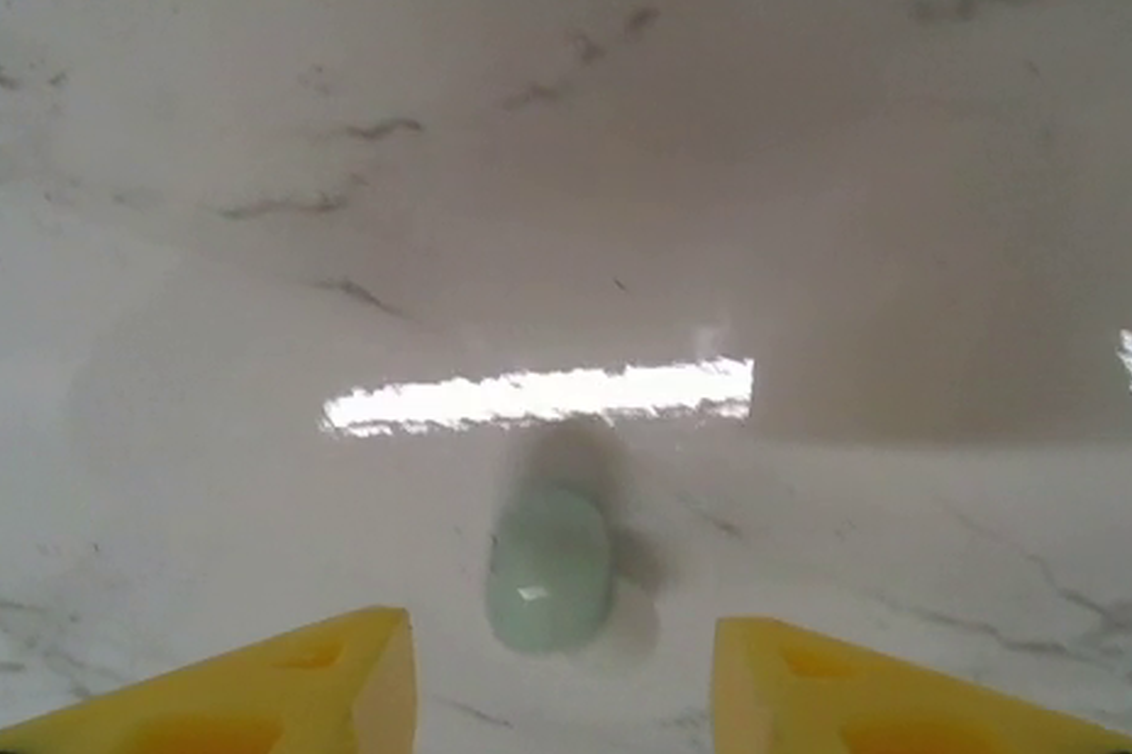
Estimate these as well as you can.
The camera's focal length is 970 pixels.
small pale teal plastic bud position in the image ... (550, 567)
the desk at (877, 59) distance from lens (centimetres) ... 9
